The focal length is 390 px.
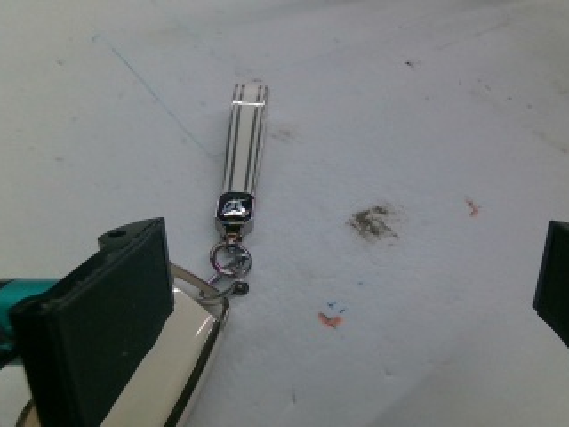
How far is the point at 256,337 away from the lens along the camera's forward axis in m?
0.144

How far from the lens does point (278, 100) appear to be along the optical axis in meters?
0.238

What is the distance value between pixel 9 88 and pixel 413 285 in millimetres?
243

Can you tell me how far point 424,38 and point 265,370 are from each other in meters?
0.290

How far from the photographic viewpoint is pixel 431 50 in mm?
294

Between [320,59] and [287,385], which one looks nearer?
[287,385]

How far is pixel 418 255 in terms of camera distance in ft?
0.561

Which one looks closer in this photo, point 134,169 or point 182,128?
point 134,169

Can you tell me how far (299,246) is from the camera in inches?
6.72

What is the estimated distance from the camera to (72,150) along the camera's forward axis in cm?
20.1

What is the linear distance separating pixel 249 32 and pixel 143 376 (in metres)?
0.252

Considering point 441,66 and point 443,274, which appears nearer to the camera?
point 443,274

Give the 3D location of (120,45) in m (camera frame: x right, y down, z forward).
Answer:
(-0.110, -0.113, 0.267)

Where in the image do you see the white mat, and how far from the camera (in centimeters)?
(472,134), 22.9 centimeters

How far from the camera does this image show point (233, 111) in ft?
0.648

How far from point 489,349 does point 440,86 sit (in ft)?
0.614

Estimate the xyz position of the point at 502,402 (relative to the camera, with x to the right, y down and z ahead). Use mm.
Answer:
(78, 68, 132)

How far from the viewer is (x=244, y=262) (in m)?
0.160
